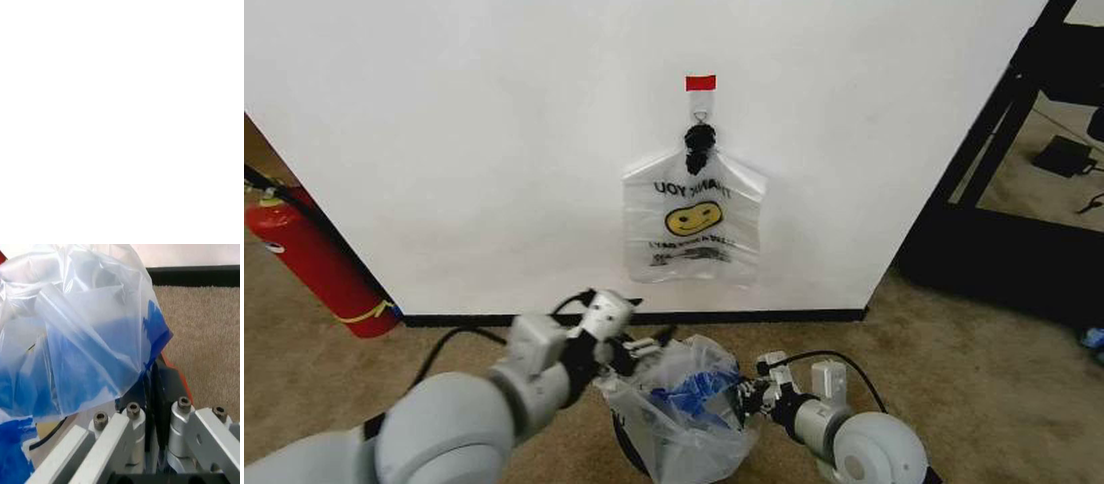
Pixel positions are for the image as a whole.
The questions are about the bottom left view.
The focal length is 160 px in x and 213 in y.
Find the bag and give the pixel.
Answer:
[80,339]

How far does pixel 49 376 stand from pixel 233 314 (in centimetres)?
44.9

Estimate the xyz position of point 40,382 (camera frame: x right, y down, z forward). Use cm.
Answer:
(-5.5, 1.0, 11.4)

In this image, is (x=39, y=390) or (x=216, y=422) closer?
(x=216, y=422)

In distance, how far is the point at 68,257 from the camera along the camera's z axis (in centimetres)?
12.3

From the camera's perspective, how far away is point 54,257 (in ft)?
0.42

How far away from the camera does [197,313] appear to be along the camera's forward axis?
0.43 meters

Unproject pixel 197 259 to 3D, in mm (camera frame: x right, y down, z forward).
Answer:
(201, -203, 407)

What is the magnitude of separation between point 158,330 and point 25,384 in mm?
97

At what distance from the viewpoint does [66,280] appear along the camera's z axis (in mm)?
120

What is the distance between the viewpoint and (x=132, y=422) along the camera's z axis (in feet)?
0.29

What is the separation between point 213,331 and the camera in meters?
0.40

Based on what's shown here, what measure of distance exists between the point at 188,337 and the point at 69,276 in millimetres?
373

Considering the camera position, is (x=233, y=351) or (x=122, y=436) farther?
(x=233, y=351)

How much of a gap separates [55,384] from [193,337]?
390mm

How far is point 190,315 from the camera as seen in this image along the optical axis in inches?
17.25

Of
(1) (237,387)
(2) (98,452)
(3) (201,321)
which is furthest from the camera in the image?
(3) (201,321)

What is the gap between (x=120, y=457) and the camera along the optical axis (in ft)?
0.23
